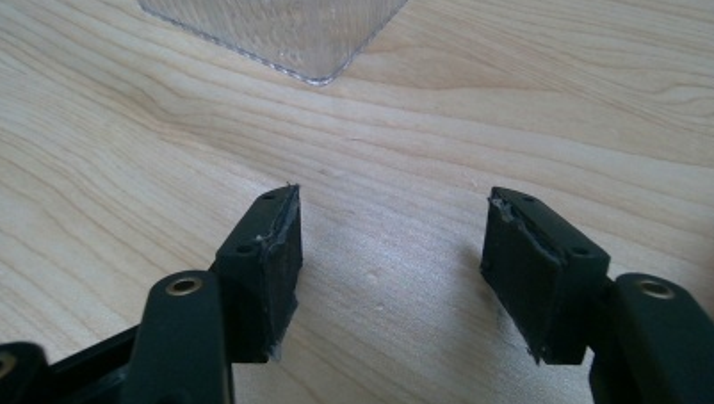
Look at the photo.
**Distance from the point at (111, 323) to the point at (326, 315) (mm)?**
approx. 57 mm

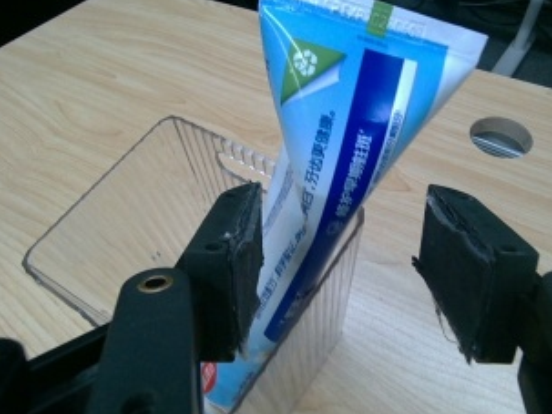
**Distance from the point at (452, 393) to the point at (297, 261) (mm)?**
approx. 148 mm

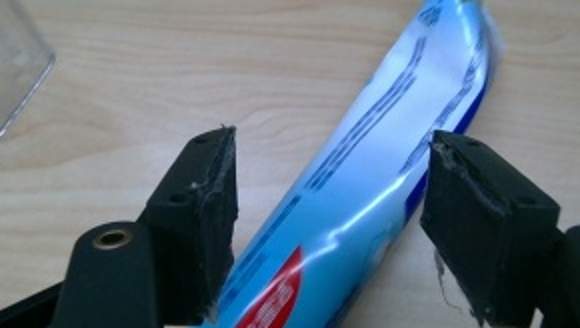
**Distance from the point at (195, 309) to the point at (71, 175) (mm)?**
approx. 136 mm

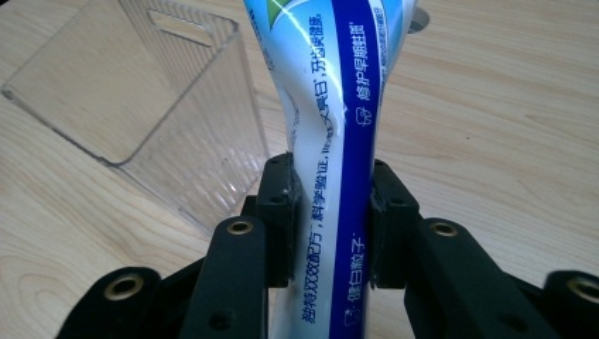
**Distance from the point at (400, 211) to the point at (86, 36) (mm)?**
approx. 215 mm

